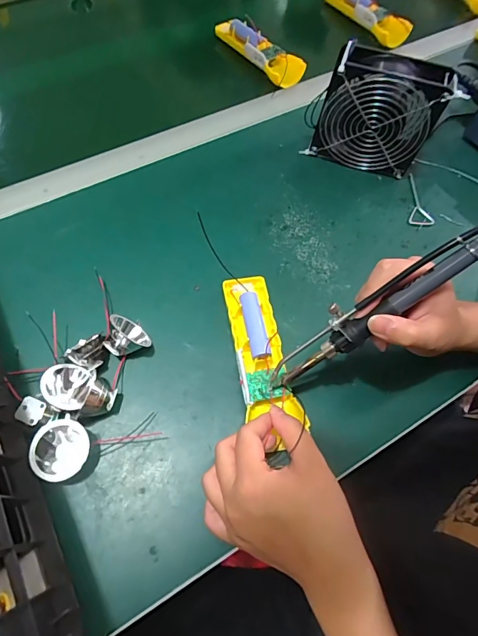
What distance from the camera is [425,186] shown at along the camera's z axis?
1.616 ft

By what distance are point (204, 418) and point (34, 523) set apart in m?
0.15

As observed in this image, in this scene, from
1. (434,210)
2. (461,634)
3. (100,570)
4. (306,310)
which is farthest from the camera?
(434,210)

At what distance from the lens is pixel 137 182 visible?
1.502 ft

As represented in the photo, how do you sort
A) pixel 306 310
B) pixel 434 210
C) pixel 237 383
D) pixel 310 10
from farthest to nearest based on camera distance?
pixel 310 10, pixel 434 210, pixel 306 310, pixel 237 383

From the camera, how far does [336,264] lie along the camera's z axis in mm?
439

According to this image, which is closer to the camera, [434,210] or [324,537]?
[324,537]

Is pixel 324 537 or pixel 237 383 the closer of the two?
pixel 324 537

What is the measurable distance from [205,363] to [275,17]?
98.5cm

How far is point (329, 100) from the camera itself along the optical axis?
432mm

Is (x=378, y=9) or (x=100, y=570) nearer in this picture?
(x=100, y=570)

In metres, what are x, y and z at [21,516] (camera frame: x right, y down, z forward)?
(-0.165, 0.150, 0.304)

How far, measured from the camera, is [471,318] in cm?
34.2

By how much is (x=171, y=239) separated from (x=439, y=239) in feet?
0.98

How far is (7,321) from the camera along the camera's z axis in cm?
37.7

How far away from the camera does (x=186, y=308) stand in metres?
0.41

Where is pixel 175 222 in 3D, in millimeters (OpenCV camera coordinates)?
(-71, -107, 441)

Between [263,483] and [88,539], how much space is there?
153mm

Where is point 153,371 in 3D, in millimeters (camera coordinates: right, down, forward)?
(-81, 50, 375)

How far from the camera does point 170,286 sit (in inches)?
16.38

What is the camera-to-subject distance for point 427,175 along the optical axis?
0.50 metres

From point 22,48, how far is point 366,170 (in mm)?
642

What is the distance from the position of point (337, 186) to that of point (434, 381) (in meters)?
0.25
